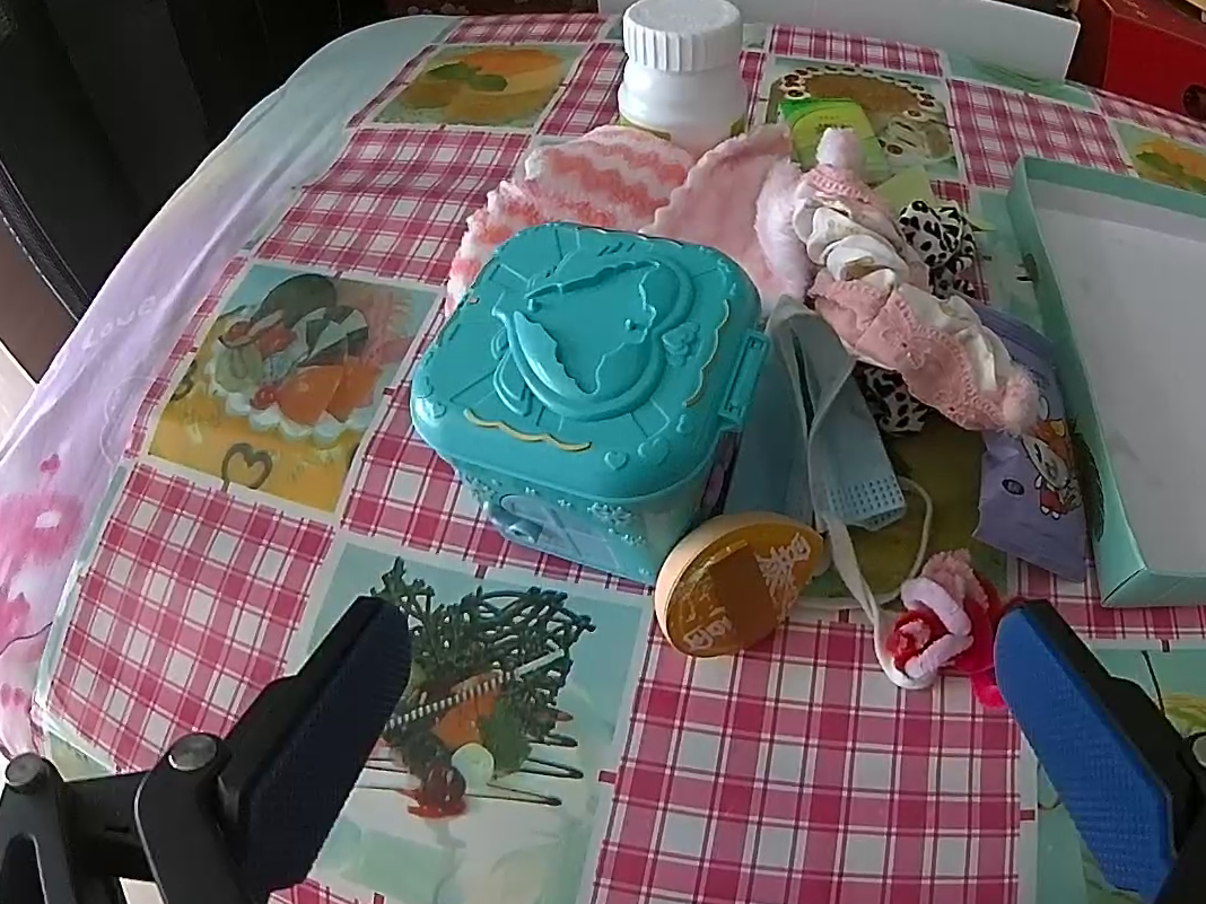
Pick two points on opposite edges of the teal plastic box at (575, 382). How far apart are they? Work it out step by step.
Actual size ≈ 9.6 cm
Edges: (436, 337), (758, 443)
Size in the image = √((758 - 436)² + (443 - 337)²) = 339 px
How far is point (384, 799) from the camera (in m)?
0.174
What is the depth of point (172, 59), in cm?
52.7
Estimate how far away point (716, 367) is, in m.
0.168
